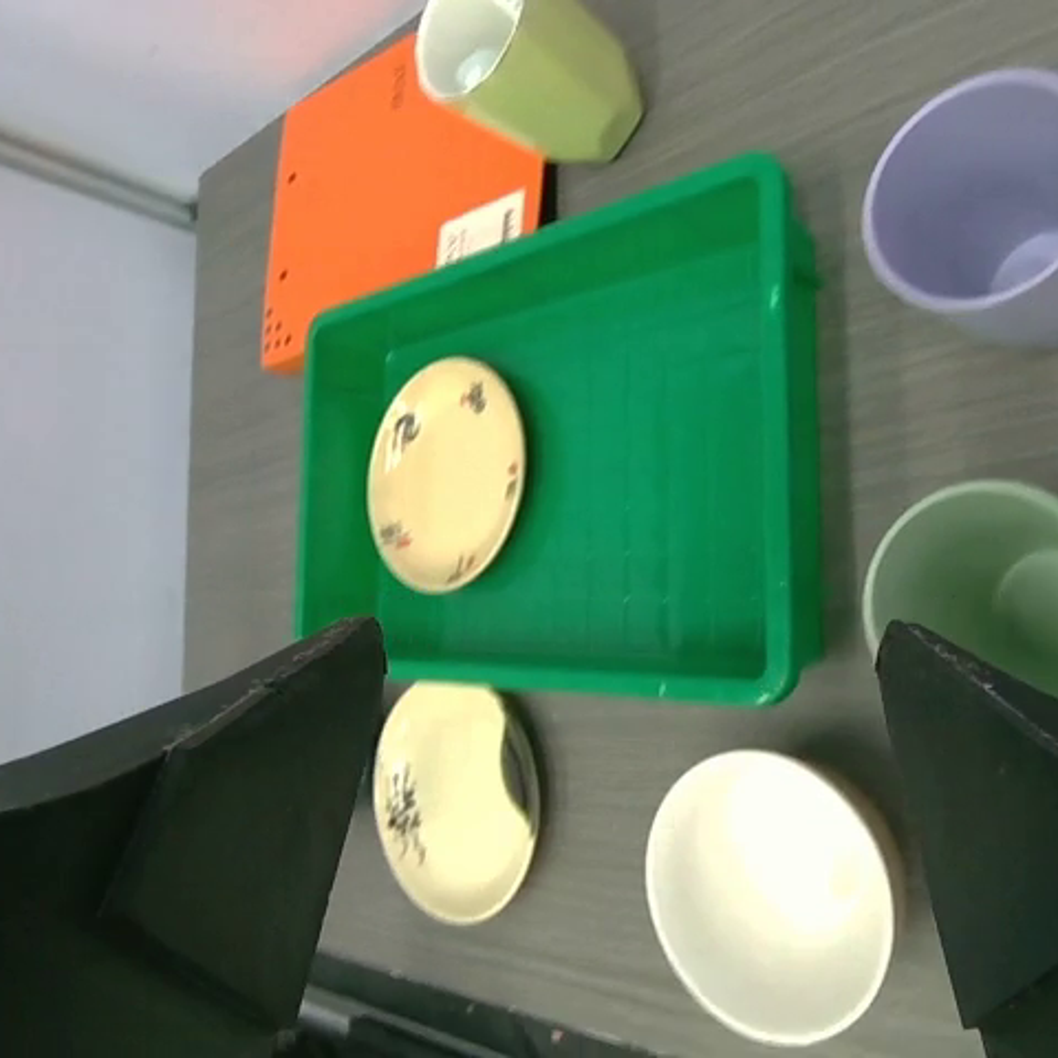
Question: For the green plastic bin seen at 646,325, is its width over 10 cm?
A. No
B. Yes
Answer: B

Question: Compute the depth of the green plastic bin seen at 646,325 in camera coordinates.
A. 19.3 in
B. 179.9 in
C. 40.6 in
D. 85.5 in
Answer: A

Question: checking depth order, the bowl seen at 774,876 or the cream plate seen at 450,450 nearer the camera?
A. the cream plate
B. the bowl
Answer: B

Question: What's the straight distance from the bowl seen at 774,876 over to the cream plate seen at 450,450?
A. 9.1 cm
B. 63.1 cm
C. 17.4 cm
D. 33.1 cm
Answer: D

